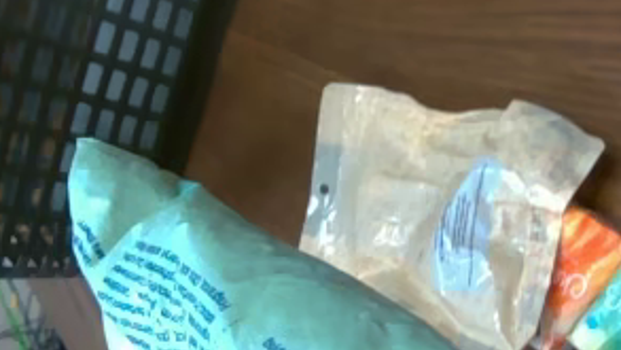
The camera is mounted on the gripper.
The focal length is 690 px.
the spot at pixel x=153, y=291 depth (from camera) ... 10.1 cm.
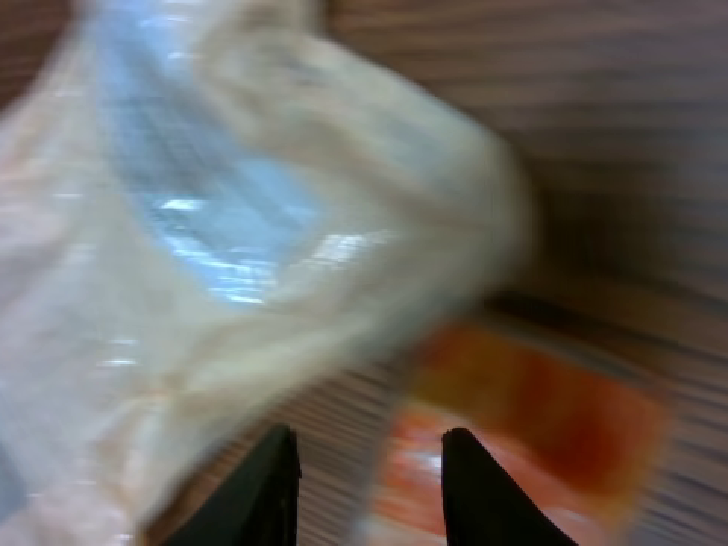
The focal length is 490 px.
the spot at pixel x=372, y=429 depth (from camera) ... 14.4 cm.
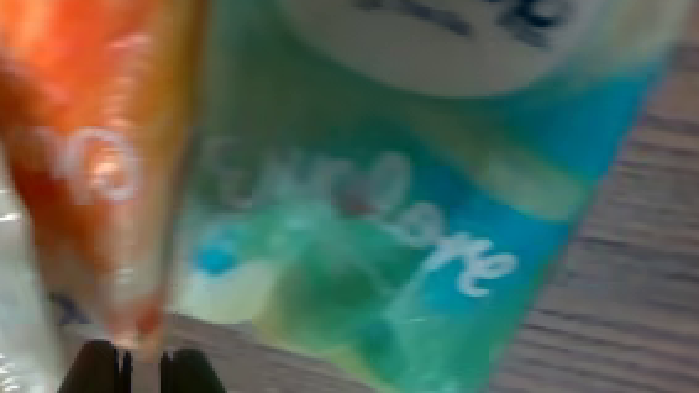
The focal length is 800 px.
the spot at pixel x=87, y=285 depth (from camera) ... 12.3 cm.
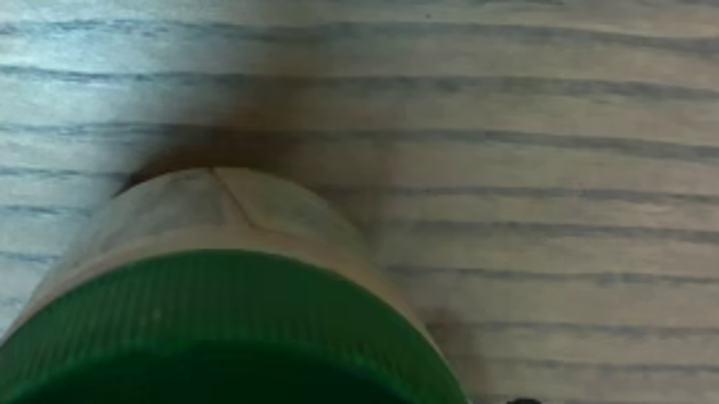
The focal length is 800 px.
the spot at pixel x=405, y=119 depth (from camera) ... 16.7 cm.
